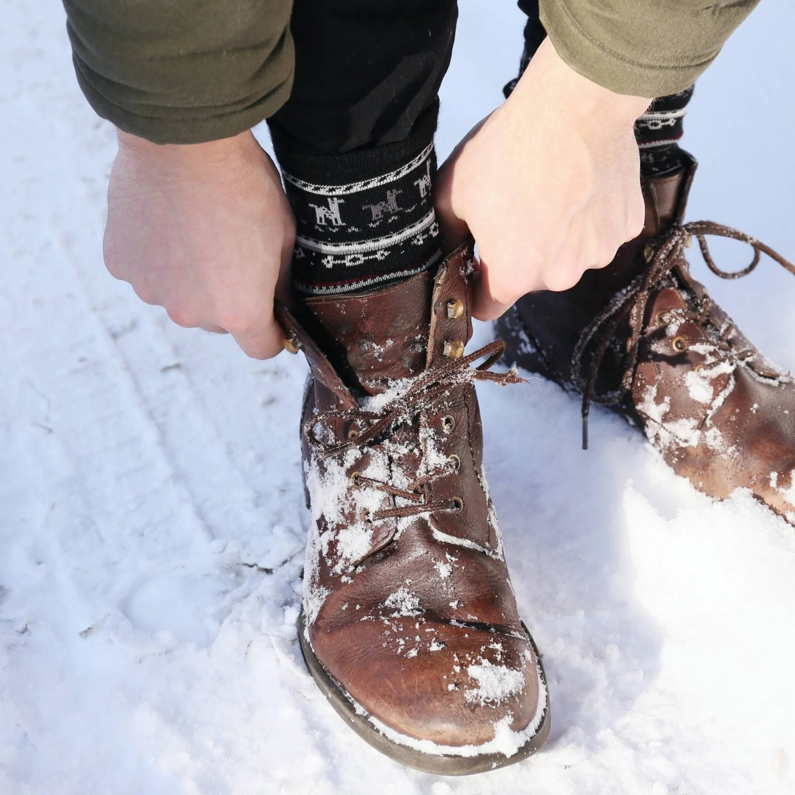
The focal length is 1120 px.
**How wide is the brown leather boot @ (409, 530) where the fingers would close on it?**
95 millimetres

**How far into the scene is the brown leather boot @ (409, 530), counting from the camera?**
579 millimetres

